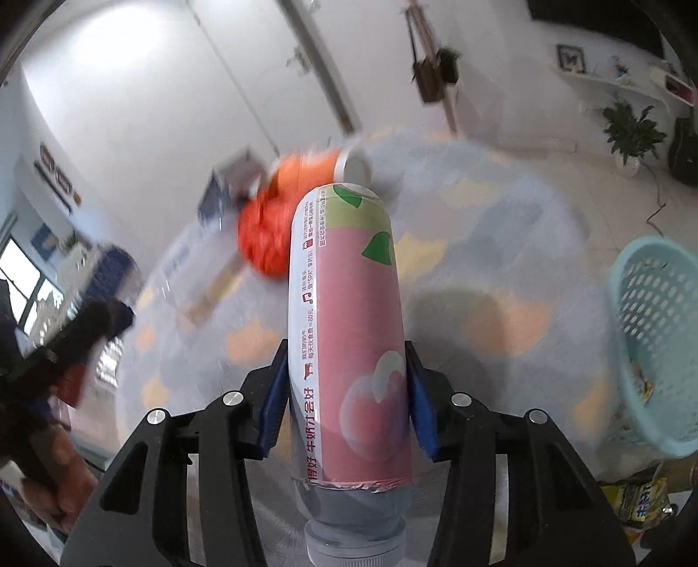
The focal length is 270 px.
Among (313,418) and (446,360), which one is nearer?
(313,418)

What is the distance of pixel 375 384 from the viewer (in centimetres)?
8.3

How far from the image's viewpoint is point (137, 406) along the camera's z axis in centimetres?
20.6

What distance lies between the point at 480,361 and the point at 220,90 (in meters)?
2.258

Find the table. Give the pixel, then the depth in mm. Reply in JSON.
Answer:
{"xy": [488, 244], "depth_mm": 180}

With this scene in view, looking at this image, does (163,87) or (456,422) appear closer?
(456,422)

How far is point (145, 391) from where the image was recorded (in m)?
0.214

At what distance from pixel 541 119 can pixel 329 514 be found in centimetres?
191.4

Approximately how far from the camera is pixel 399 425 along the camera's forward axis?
0.269 feet

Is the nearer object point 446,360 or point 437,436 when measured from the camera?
point 437,436

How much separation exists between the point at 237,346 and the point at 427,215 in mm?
195

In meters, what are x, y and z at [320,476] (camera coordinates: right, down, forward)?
(-0.010, 0.064, 0.072)

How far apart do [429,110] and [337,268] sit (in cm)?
175.1

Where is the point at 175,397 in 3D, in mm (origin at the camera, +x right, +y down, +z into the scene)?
(-161, 105, 194)

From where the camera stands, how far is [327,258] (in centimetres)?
10.1

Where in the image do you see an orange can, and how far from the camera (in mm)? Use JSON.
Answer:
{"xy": [344, 163], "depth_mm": 228}

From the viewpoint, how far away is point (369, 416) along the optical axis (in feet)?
0.257

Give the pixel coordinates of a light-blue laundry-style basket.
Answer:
(655, 340)

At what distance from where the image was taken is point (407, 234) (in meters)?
0.214

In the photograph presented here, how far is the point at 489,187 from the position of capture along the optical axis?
0.213 meters

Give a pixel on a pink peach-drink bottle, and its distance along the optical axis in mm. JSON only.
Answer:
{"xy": [349, 331], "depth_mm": 88}
